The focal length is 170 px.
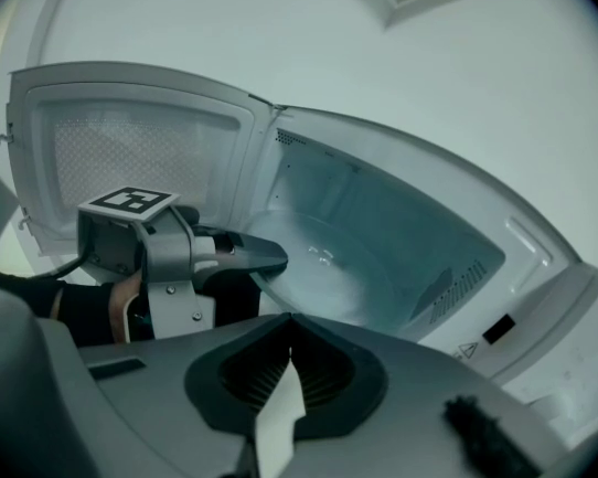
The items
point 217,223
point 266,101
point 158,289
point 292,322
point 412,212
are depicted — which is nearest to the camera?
point 158,289

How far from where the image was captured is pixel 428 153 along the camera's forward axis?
89 mm

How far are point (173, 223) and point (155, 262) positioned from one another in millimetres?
32

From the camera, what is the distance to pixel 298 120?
0.177m

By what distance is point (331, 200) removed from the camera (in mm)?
420

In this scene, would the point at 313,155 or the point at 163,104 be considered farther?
the point at 313,155

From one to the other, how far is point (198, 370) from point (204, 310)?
0.050 m

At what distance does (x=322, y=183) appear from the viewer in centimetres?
37.5

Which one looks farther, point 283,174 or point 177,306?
point 283,174

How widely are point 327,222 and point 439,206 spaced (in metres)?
0.366

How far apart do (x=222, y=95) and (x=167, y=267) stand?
0.198m

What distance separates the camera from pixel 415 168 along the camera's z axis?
9.7 centimetres

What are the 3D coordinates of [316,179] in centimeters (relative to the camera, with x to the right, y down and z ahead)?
(3.8, -13.2, 35.4)

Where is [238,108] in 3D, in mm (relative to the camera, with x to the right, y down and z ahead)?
(-75, -164, 169)

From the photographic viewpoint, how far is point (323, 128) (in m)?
0.152

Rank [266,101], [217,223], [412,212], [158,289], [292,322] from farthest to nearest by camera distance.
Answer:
[412,212] → [217,223] → [266,101] → [292,322] → [158,289]

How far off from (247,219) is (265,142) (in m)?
0.137

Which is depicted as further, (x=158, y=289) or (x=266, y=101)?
(x=266, y=101)

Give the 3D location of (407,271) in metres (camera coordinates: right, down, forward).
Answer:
(0.239, 0.072, 0.329)

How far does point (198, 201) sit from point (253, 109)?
0.514 ft

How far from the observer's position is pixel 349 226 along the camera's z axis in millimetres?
435

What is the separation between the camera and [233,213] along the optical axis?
274 mm

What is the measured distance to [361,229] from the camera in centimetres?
41.1
